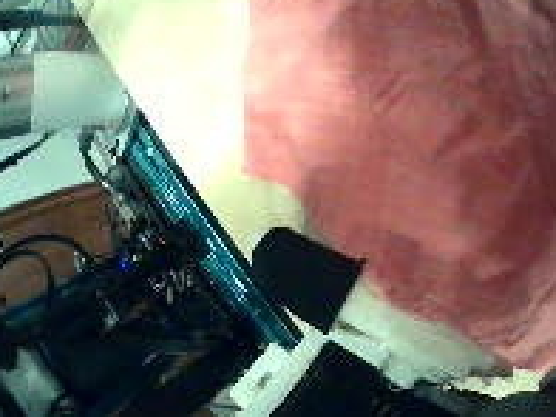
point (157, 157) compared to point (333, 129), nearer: point (333, 129)
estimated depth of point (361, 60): 77 mm
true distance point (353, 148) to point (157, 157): 221 mm
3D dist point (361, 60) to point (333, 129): 32 mm
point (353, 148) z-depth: 91 mm
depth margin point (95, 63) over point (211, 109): 41 mm
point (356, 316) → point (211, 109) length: 146 mm
